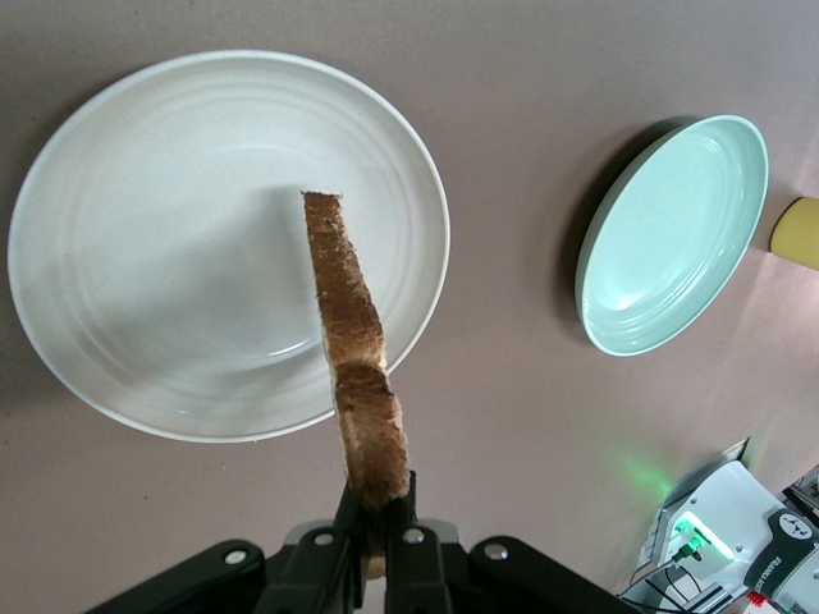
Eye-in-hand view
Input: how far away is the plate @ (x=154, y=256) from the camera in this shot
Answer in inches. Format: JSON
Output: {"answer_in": 8.6}
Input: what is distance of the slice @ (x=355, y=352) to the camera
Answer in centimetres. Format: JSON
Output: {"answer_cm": 13.5}
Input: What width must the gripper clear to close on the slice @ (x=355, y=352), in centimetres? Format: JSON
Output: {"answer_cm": 1.6}
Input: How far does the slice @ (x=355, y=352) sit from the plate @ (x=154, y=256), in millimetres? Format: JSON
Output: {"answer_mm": 136}
